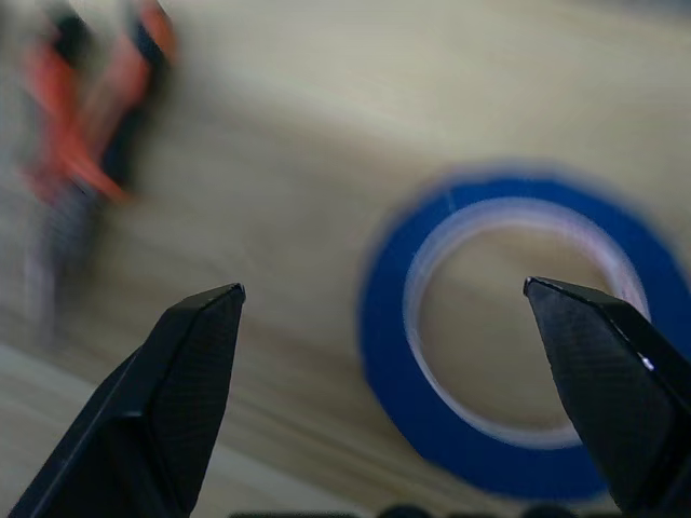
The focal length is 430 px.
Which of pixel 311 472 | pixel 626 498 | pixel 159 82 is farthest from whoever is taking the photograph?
pixel 159 82

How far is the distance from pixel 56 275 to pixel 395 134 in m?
0.139

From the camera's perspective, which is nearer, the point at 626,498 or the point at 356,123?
the point at 626,498

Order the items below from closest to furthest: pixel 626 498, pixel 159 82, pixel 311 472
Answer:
pixel 626 498 → pixel 311 472 → pixel 159 82

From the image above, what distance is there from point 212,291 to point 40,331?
104 millimetres

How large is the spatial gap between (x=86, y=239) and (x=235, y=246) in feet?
0.188

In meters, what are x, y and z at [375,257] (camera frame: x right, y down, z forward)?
(0.012, -0.001, 0.149)

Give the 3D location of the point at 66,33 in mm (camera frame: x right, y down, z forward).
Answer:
(-116, -96, 179)

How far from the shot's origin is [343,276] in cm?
14.8

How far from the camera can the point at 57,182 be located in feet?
0.540

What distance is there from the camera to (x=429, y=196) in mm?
154

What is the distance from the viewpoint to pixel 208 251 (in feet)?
0.516

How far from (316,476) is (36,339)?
0.371 feet

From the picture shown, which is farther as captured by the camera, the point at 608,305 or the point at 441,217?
the point at 441,217

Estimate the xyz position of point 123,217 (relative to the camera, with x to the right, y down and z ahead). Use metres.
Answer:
(-0.082, -0.016, 0.161)

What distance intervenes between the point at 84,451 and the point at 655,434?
0.081 meters

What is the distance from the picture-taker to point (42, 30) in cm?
18.0

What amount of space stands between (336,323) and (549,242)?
0.254 ft

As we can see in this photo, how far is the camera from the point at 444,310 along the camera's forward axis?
0.463 ft

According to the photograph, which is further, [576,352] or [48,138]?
[48,138]

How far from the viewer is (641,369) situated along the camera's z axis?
6.5 cm

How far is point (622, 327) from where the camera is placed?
72 millimetres

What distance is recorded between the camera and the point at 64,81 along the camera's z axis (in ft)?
0.568
